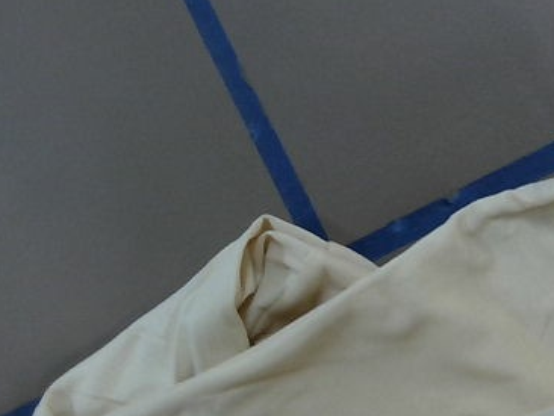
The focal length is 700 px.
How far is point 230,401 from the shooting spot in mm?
274

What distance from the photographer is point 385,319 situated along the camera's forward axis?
0.844 ft

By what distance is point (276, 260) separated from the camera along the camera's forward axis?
0.265 metres

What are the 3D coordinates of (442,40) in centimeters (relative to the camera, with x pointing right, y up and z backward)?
(6.2, 6.2, -25.3)

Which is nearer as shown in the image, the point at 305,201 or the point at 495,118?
the point at 495,118

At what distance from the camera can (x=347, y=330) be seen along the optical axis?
0.262 meters

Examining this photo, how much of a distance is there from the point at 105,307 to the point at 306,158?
0.356ft

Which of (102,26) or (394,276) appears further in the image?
(102,26)

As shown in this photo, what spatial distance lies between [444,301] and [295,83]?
0.330 feet

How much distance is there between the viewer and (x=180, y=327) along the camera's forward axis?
278 millimetres

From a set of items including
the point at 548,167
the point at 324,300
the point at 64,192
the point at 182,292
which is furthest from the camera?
the point at 64,192

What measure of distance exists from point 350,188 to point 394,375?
0.071 meters

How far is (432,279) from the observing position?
0.250 meters

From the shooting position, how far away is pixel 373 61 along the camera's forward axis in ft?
0.861

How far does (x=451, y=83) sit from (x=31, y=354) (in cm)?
21.3

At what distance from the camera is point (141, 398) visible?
0.284 metres

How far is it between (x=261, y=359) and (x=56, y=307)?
0.099 metres

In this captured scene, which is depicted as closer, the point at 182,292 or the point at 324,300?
the point at 324,300

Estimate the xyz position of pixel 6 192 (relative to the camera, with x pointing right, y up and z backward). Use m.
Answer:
(-0.119, 0.007, -0.321)

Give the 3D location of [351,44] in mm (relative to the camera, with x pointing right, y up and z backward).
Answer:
(29, 63, -265)

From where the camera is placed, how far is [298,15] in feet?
0.894

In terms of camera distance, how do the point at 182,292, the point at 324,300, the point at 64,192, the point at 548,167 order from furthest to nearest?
the point at 64,192, the point at 182,292, the point at 324,300, the point at 548,167

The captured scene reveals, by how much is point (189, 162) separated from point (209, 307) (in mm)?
61
